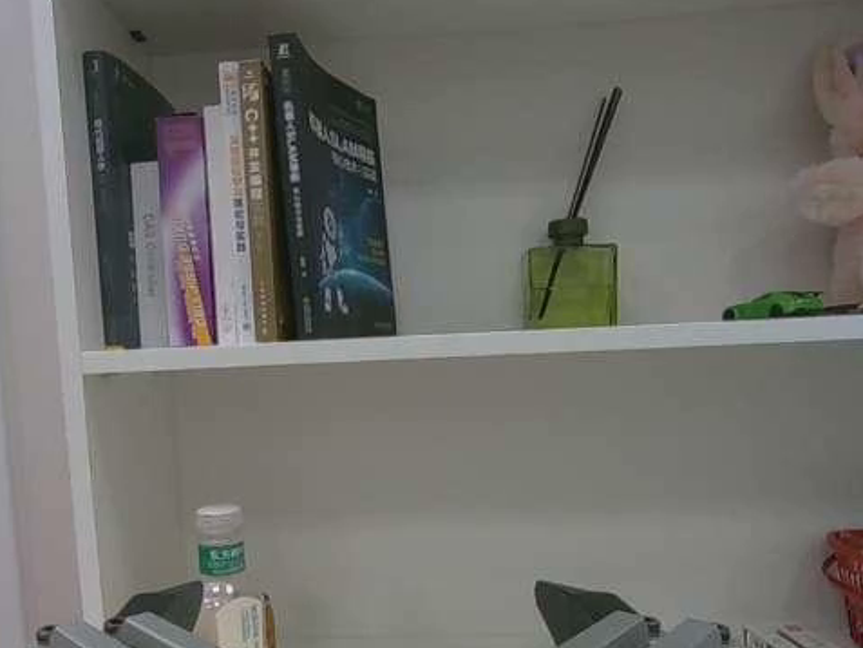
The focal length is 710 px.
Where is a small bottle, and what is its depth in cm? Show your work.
Pixel: (570, 290)
Opposite edges: (527, 273), (616, 273)
Apparent size = 616 - 527 = 89 px
Real size ≈ 9.1 cm
Distance from the camera = focal length × real size / apparent size = 710 × 9.1 / 89 = 72.6 cm
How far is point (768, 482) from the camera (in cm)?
78.9
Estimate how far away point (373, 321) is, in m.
0.724
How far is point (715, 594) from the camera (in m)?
0.807
